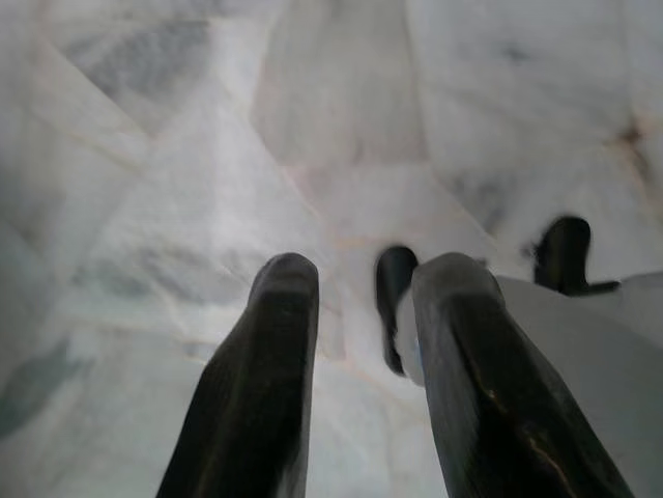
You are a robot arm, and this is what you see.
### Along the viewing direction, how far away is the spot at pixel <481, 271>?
It's 0.094 meters away.

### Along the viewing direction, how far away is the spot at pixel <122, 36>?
It's 0.638 meters away.

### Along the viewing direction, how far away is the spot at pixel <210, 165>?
It's 0.647 meters away.

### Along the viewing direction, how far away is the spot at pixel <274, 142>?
It's 0.641 meters away.

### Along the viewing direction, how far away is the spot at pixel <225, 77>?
It's 0.637 meters away.

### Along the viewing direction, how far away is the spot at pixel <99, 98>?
It's 0.647 meters away.

